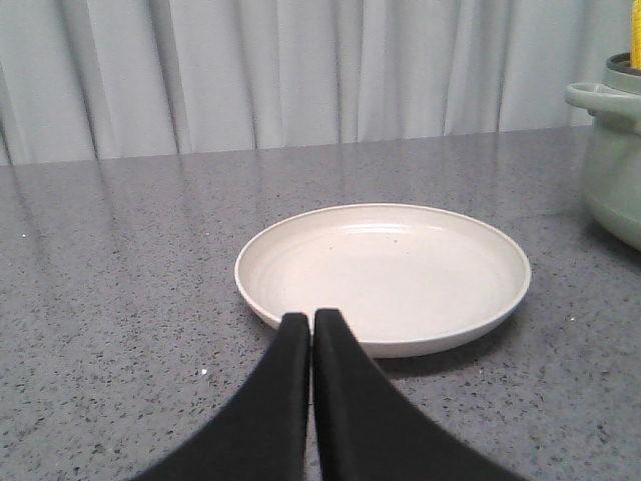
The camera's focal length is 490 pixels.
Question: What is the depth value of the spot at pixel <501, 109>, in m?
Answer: Its depth is about 0.749 m.

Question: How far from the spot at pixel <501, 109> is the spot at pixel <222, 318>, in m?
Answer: Looks like 0.590 m.

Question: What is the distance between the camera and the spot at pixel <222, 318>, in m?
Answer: Maybe 0.337 m.

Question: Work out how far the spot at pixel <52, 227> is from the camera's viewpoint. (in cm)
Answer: Roughly 51.5 cm from the viewpoint.

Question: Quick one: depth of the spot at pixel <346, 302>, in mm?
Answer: Somewhere near 331 mm.

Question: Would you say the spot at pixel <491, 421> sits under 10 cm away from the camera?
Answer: no

